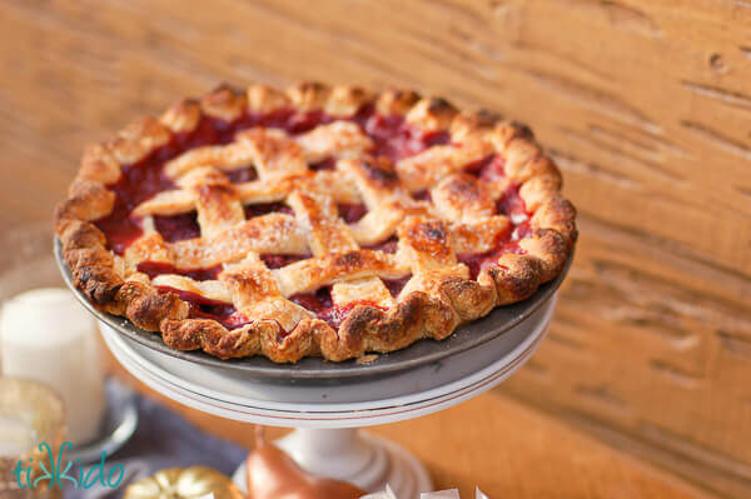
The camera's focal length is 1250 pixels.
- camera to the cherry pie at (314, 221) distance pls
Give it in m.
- Roughly 0.634 m
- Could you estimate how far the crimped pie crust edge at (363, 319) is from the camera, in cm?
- Roughly 55.2 cm
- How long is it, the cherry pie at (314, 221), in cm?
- Roughly 26.3 cm
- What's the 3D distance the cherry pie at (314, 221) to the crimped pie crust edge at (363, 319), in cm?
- Roughly 9.7 cm
